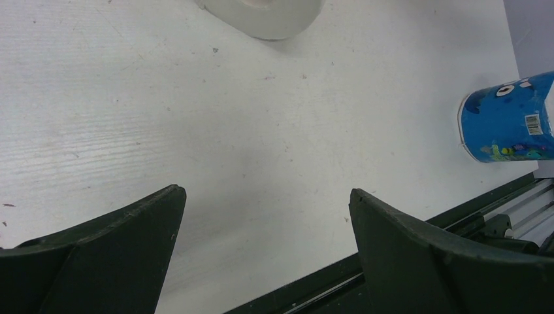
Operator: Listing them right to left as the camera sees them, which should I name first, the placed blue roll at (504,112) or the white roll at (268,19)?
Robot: the placed blue roll
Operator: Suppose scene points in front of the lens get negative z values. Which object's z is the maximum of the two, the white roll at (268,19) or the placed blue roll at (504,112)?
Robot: the white roll
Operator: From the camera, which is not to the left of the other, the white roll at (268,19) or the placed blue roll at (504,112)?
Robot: the placed blue roll
